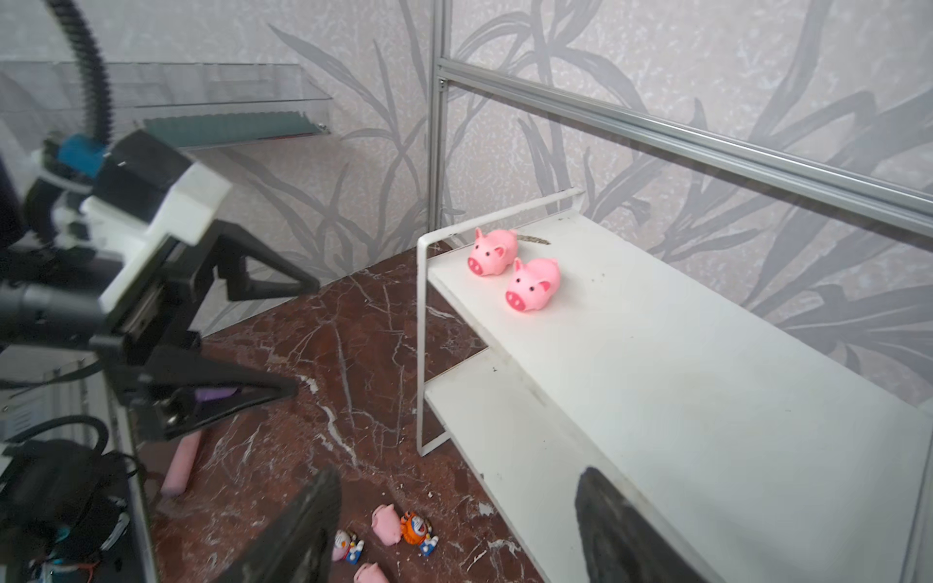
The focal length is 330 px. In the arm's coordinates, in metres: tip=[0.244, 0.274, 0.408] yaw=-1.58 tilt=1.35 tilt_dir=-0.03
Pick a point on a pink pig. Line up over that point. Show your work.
Pink pig: at (536, 280)
Where the gripper would land: (441, 557)
Offset right in the picture ≈ 0.063 m
Offset up in the picture ≈ 0.144 m
Picture right, in the arm's axes = (cos(yaw), sin(yaw)) = (cos(-1.58), sin(-1.58)) = (-0.009, -1.000)
Picture up, in the arm's axes = (-sin(yaw), cos(yaw)) = (1.000, -0.009)
Move = offset right × picture right + offset up × picture up = 0.063 × (-0.009, -1.000) + 0.144 × (1.000, -0.009) = (0.143, -0.064) m
Target = tip + move = (0.244, 0.274) + (0.143, -0.064) = (0.387, 0.210) m
Distance to move = √(0.143² + (-0.064)²) = 0.157 m
Already lined up (within 0.02 m)? 0.157 ≥ 0.02, so no
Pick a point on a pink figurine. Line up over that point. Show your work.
Pink figurine: at (387, 523)
Where the gripper would land: (441, 557)
Offset right in the picture ≈ -0.058 m
Offset up in the picture ≈ 0.108 m
Picture right, in the arm's axes = (cos(yaw), sin(yaw)) = (cos(-1.58), sin(-1.58)) = (-0.009, -1.000)
Picture up, in the arm's axes = (-sin(yaw), cos(yaw)) = (1.000, -0.009)
Move = offset right × picture right + offset up × picture up = -0.058 × (-0.009, -1.000) + 0.108 × (1.000, -0.009) = (0.109, 0.057) m
Target = tip + move = (0.244, 0.274) + (0.109, 0.057) = (0.353, 0.331) m
Distance to move = √(0.109² + 0.057²) = 0.123 m
Already lined up (within 0.02 m)? 0.123 ≥ 0.02, so no
